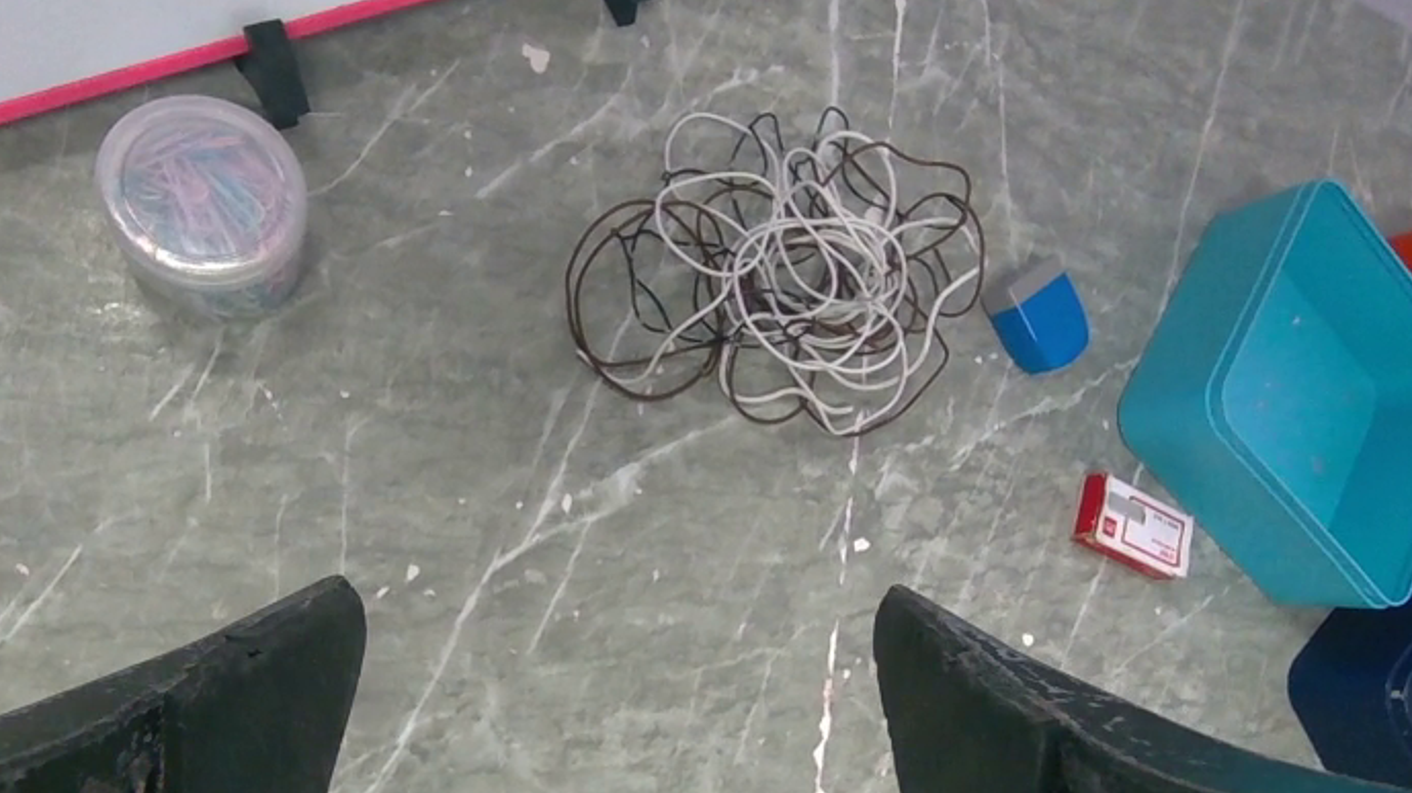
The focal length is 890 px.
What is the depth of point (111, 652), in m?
0.297
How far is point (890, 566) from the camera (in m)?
0.423
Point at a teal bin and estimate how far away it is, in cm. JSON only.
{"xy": [1302, 394], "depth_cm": 55.2}
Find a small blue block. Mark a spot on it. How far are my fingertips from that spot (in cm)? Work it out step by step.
Where the fingertips would meet: pixel (615, 591), depth: about 14.9 cm
Small blue block: pixel (1035, 318), depth: about 44.3 cm
Ahead = object depth - fingertip depth = 44.3 - 14.9 = 29.4 cm
Right of the fingertips: about 19.9 cm
Down from the fingertips: about -10.2 cm
Straight-line distance = sqrt(ahead^2 + right^2 + down^2) = sqrt(29.4^2 + 19.9^2 + (-10.2)^2) = 36.9 cm
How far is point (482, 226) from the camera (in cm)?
35.9
